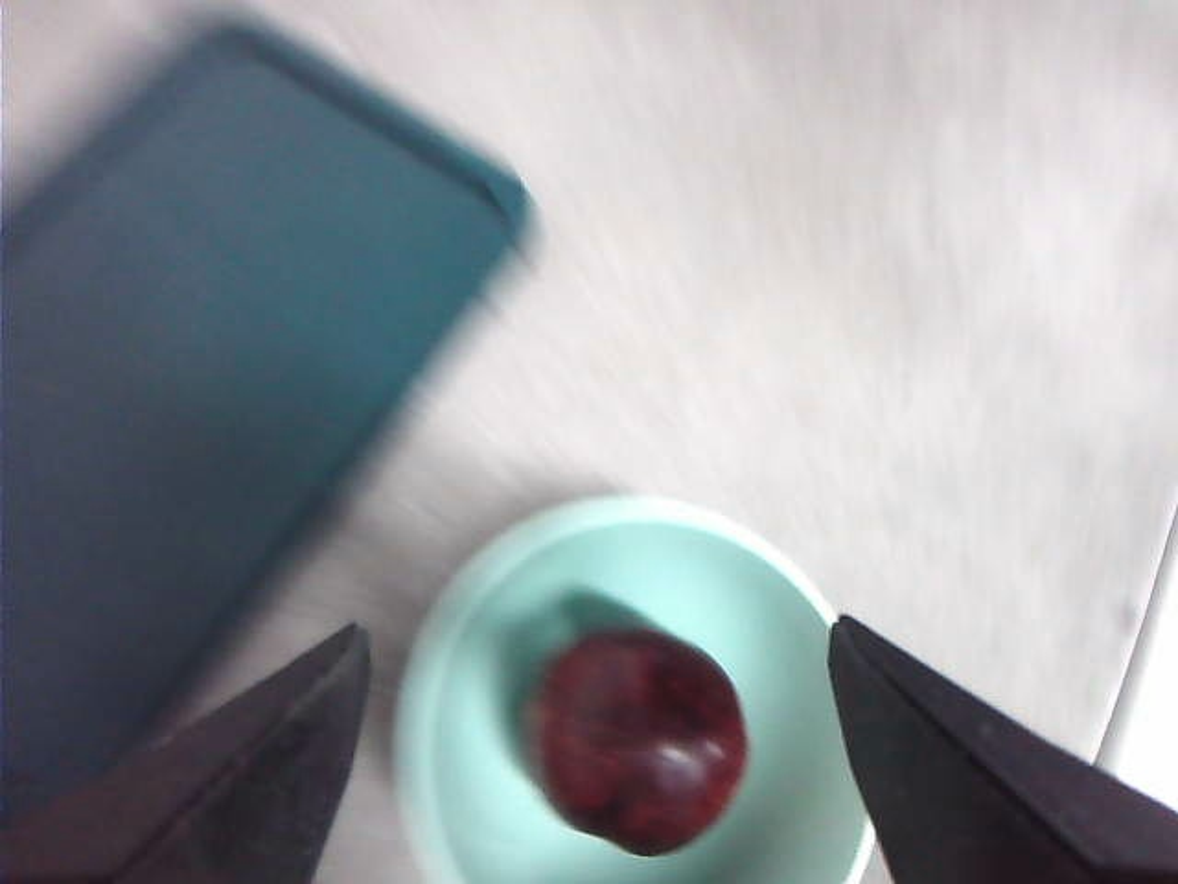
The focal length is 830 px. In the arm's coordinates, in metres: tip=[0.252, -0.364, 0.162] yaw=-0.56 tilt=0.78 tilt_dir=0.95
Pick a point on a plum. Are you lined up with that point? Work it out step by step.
Plum: at (641, 741)
Spot straight below the gripper: (584, 713)
Gap right in the picture ≈ 0.014 m
Gap up in the picture ≈ -0.007 m
Picture right, in the arm's axes = (cos(yaw), sin(yaw)) = (cos(-0.56), sin(-0.56)) = (0.847, -0.531)
Picture up, in the arm's axes = (-sin(yaw), cos(yaw)) = (0.531, 0.847)
Move = gap right * picture right + gap up * picture up = 0.014 * (0.847, -0.531) + (-0.007) * (0.531, 0.847) = (0.008, -0.013) m
Goal = tip + move = (0.252, -0.364) + (0.008, -0.013) = (0.260, -0.377) m
Length of the move = sqrt(0.008^2 + (-0.013)^2) = 0.015 m
Lined up (within 0.02 m)? 0.015 < 0.02, so yes
